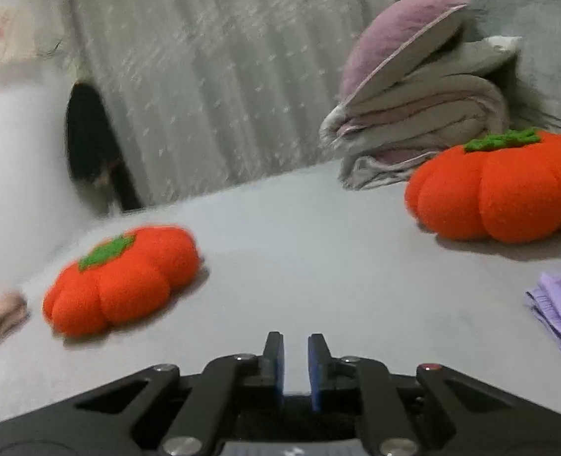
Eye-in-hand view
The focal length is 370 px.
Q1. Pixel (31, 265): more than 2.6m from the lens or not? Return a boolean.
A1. false

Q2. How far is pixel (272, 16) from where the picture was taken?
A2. The range from the camera to pixel (272, 16) is 2.15m.

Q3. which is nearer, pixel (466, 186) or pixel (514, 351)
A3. Of pixel (466, 186) and pixel (514, 351), nearest the camera position is pixel (514, 351).

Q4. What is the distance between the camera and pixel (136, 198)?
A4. The picture puts pixel (136, 198) at a depth of 2.75m.

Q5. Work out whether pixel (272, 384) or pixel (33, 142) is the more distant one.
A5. Between pixel (33, 142) and pixel (272, 384), the one that lies farther from the camera is pixel (33, 142).

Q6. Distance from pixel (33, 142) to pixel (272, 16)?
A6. From pixel (272, 16) to pixel (33, 142) it is 1.85m.

